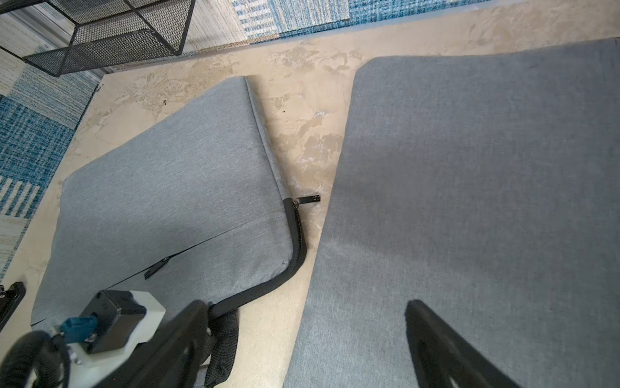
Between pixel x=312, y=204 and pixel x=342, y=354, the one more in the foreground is pixel x=342, y=354.
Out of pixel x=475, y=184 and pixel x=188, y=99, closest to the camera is pixel x=475, y=184.
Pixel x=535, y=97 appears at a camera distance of 21.1 centimetres.
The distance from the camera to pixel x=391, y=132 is 24.0 centimetres.
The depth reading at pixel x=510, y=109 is 21.4 centimetres.
